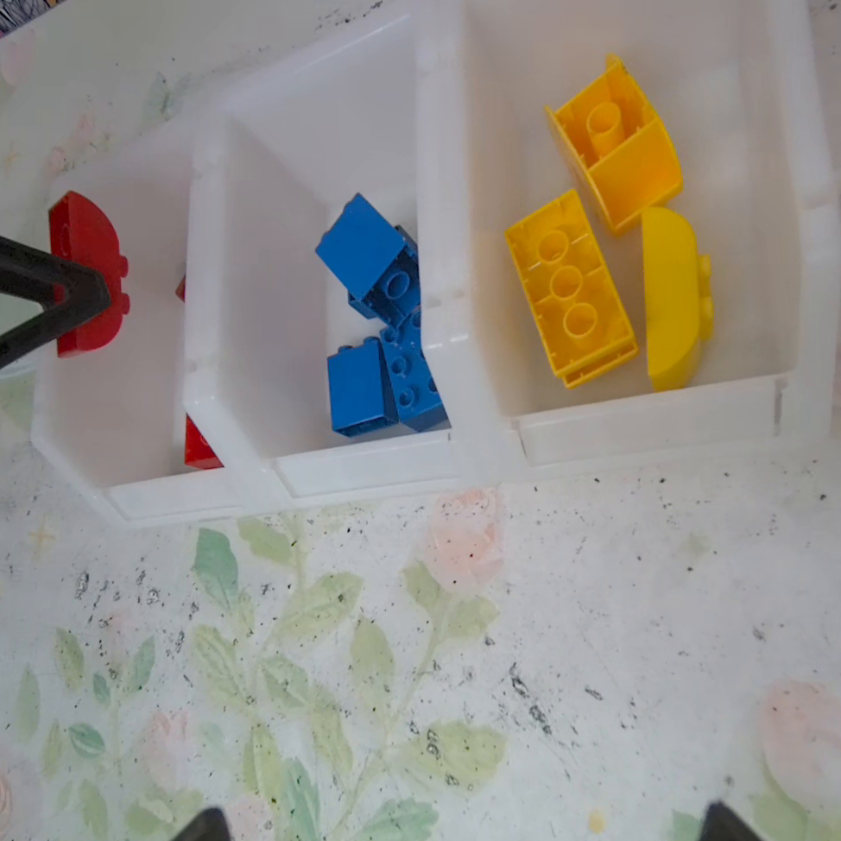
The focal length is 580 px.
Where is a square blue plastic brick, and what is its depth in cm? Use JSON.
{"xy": [419, 403], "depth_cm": 27.3}
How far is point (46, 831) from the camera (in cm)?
37.7
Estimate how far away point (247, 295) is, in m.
0.27
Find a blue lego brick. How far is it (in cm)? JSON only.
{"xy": [367, 249], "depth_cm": 25.1}
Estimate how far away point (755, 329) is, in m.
0.24
